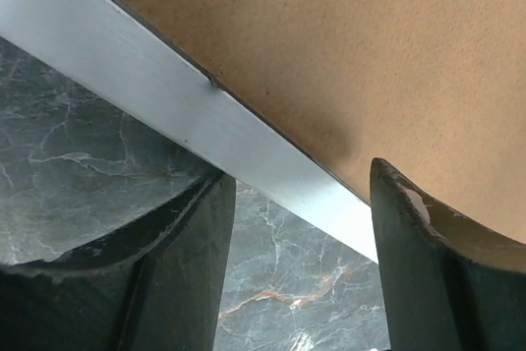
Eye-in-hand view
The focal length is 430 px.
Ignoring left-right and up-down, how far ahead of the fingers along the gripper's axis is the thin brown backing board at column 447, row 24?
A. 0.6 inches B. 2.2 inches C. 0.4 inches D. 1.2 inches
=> B.
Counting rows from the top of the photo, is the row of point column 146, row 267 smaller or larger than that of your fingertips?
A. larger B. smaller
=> A.
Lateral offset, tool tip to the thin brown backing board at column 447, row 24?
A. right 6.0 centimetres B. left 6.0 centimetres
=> A.
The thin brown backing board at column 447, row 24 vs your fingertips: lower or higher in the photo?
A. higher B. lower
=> A.
